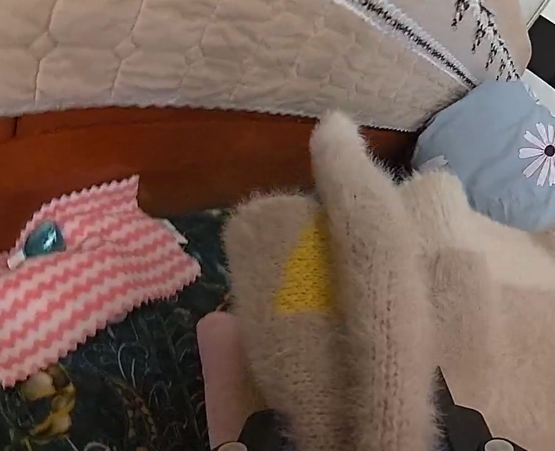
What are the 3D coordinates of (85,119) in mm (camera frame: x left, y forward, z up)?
(159, 278, 89)

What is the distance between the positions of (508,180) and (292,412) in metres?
0.719

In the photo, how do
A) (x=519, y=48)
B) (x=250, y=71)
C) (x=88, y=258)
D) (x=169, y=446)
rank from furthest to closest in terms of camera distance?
(x=519, y=48), (x=250, y=71), (x=88, y=258), (x=169, y=446)

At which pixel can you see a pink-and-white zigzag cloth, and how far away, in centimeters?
(61,282), 26.0 centimeters

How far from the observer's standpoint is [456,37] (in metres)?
0.582

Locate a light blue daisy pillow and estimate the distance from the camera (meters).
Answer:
(518, 163), 0.642 meters

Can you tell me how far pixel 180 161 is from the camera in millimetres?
401

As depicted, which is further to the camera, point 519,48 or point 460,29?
point 519,48

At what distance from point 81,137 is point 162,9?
4.75 inches

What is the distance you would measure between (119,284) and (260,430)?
242mm

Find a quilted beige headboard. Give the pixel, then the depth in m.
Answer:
[123,0], 0.213 m

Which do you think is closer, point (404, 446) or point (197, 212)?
point (404, 446)

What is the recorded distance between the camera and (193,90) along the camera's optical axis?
0.326 metres

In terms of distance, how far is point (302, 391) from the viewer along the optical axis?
8.9 cm

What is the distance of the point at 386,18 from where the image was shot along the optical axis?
41.7 cm

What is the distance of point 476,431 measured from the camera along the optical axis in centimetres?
7.2

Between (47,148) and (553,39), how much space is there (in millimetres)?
1941

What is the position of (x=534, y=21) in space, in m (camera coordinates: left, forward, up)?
(-1.129, 1.339, 1.040)

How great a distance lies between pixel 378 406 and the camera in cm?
7.7

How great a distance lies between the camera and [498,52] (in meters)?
0.809

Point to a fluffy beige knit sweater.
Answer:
(487, 314)
